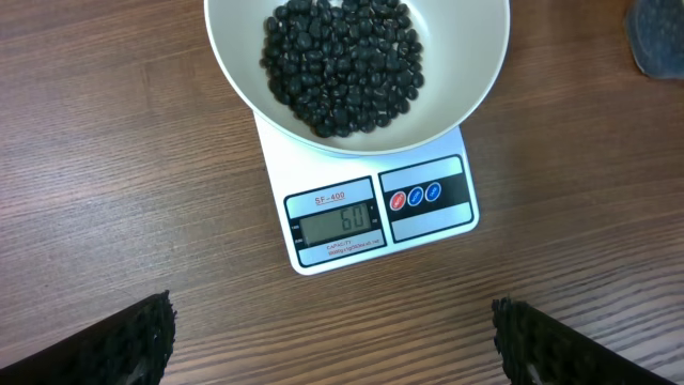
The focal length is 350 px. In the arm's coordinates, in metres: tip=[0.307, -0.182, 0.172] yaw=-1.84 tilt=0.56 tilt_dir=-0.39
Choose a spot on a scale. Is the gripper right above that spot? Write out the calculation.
Scale: at (367, 206)
Spot straight below the gripper: (324, 261)
Error right in the image ≈ 0.031 m
Error up in the image ≈ 0.041 m
Image right, in the arm's axes = (cos(yaw), sin(yaw)) = (cos(-1.84), sin(-1.84)) = (-0.266, -0.964)
Image up, in the arm's axes = (-sin(yaw), cos(yaw)) = (0.964, -0.266)
Move = error right × image right + error up × image up = 0.031 × (-0.266, -0.964) + 0.041 × (0.964, -0.266) = (0.031, -0.041) m
New position = tip + move = (0.307, -0.182) + (0.031, -0.041) = (0.338, -0.223) m
Distance to move = √(0.031² + (-0.041)²) = 0.051 m
Lined up (within 0.02 m)? 0.051 ≥ 0.02, so no
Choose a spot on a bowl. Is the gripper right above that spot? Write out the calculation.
Bowl: at (462, 27)
Spot straight below the gripper: (324, 261)
Error right in the image ≈ 0.086 m
Error up in the image ≈ 0.158 m
Image right, in the arm's axes = (cos(yaw), sin(yaw)) = (cos(-1.84), sin(-1.84)) = (-0.266, -0.964)
Image up, in the arm's axes = (-sin(yaw), cos(yaw)) = (0.964, -0.266)
Move = error right × image right + error up × image up = 0.086 × (-0.266, -0.964) + 0.158 × (0.964, -0.266) = (0.129, -0.125) m
New position = tip + move = (0.307, -0.182) + (0.129, -0.125) = (0.436, -0.307) m
Distance to move = √(0.129² + (-0.125)²) = 0.180 m
Lined up (within 0.02 m)? 0.180 ≥ 0.02, so no
